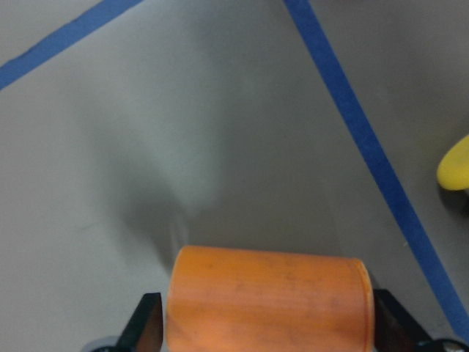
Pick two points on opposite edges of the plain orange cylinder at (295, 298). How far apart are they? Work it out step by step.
Actual size ≈ 8.1 cm
Endpoints: (167, 298), (372, 298)
Size in the image = 372 - 167 = 205 px
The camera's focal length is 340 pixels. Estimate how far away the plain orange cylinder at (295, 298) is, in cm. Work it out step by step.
Distance from the camera = focal length × actual size / size in the image = 340 × 8.1 / 205 = 13.4 cm
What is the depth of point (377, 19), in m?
0.16
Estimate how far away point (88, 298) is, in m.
0.18
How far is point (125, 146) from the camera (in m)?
0.17
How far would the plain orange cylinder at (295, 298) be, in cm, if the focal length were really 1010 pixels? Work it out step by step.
Distance from the camera = focal length × actual size / size in the image = 1010 × 8.1 / 205 = 39.9 cm
